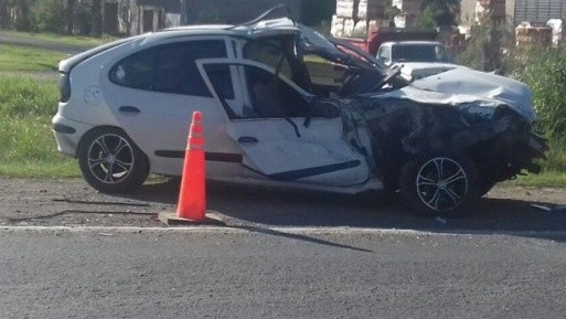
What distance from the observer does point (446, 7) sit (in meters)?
59.5

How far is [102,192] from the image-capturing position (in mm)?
10805

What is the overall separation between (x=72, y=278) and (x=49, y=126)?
8586 mm

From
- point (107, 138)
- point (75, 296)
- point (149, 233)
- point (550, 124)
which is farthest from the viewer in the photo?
point (550, 124)

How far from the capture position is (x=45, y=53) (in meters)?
40.9

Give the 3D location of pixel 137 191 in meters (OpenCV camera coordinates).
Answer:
(-1.40, 0.31, 10.84)

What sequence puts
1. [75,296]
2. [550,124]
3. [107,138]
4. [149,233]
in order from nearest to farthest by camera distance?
[75,296] < [149,233] < [107,138] < [550,124]

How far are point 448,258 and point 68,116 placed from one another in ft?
14.1

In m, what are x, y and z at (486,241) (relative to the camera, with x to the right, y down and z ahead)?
(1.61, 0.65, 8.86)

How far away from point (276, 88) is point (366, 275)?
3148 mm

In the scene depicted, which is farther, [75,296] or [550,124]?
[550,124]

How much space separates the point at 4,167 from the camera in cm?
1248

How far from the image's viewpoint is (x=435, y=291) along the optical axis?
7.30 meters

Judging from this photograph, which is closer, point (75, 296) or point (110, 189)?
point (75, 296)

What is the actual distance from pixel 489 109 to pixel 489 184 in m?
0.80

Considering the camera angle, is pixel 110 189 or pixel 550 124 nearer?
pixel 110 189

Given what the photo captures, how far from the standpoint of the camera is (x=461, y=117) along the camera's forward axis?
32.6 feet

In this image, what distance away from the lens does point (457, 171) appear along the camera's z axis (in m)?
9.86

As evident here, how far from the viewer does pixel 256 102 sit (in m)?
10.4

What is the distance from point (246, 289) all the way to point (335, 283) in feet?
2.03

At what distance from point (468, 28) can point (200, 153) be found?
34.5m

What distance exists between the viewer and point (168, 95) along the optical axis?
10597 mm

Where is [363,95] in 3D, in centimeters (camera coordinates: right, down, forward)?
(75, -59, 1038)
